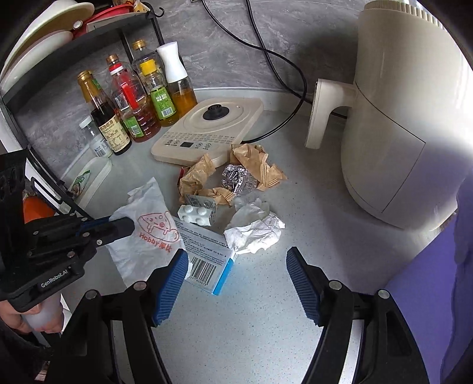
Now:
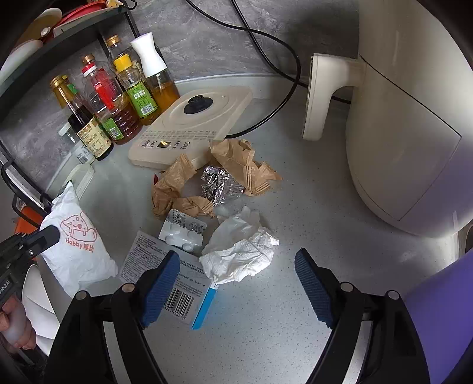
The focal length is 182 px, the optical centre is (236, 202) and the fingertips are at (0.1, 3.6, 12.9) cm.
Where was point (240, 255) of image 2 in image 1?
[256, 232]
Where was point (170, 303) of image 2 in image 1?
[194, 272]
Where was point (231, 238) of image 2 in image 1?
[248, 220]
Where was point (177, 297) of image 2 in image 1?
[201, 266]
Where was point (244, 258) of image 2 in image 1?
[259, 234]
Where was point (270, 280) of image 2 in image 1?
[277, 256]
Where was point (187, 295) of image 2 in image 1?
[211, 264]
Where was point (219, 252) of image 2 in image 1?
[240, 227]
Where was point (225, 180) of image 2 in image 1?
[243, 176]
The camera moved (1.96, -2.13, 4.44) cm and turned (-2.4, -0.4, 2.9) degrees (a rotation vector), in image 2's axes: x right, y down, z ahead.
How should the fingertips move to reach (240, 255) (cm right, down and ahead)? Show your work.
Match in image 1: (256, 232)
Lens distortion: small
Corrected for the turn = (256, 232) rotated by (2.4, 0.4, -2.9) degrees = (258, 223)
Disparity in y = 223 - 255 = -32 px
Pixels from centre = 223 - 202 = 21 px
Depth = (focal length * move down - pixels from centre * move ahead) / disparity = (182 * (-2.13) - 21 * 4.44) / (-32) = (-387.66 - 93.24) / (-32) = -480.9 / (-32) = 15.0 cm
Right of the camera = (x - centre x) * depth / focal length = (240 - 236) * 15.0 / 182 = 0.3 cm
Down from the camera = (y - centre y) * depth / focal length = (255 - 202) * 15.0 / 182 = 4.4 cm
Offset = (right, down, depth) - fingertips = (0.3, 4.4, 15.0) - (0.1, 3.6, 12.9) = (0.2, 0.8, 2.1) cm
If I closed now, would that point be between the fingertips? no
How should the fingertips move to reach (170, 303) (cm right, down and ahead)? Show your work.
Match in image 1: (194, 272)
Lens distortion: too large to triangulate
Estimated depth ≈ 13.5 cm
Right of the camera ≈ -5.8 cm
Down from the camera ≈ 8.9 cm
Offset = (right, down, depth) - fingertips = (-5.8, 8.9, 13.5) - (0.1, 3.6, 12.9) = (-5.9, 5.3, 0.6) cm
If I closed now, would that point be between the fingertips? no
